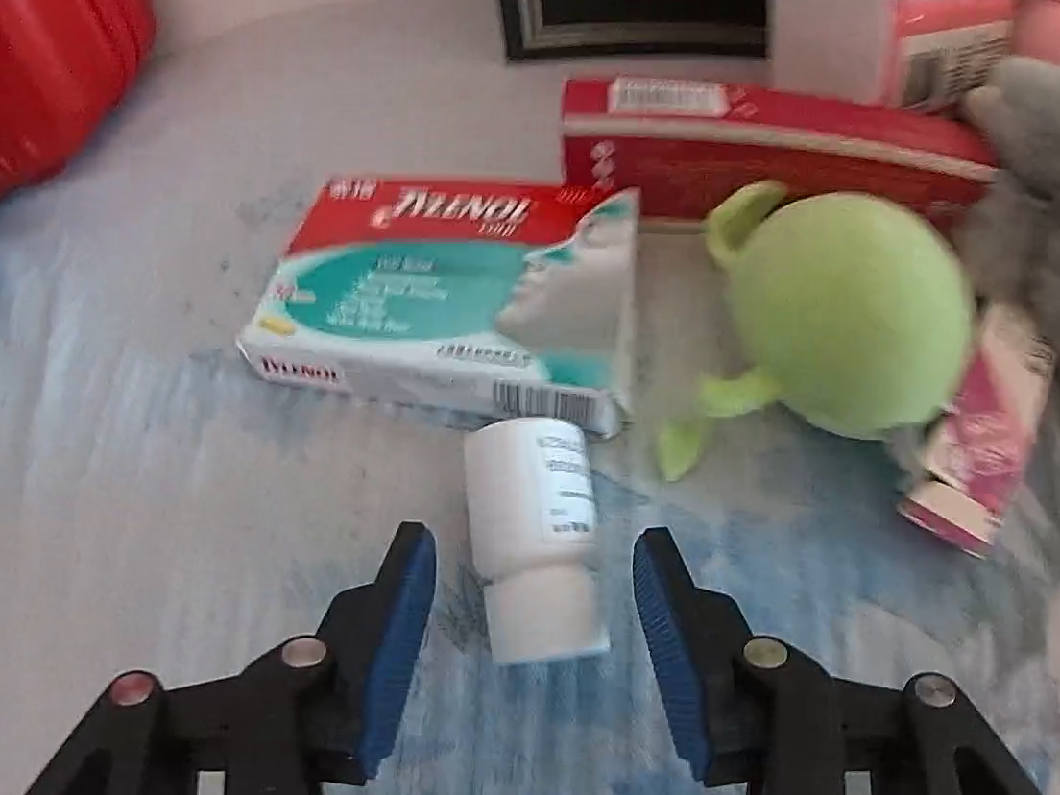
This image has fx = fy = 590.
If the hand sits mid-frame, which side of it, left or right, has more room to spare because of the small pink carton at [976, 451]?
left
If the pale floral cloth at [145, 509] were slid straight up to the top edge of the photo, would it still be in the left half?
yes
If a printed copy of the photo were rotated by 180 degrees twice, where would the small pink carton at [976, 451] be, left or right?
right
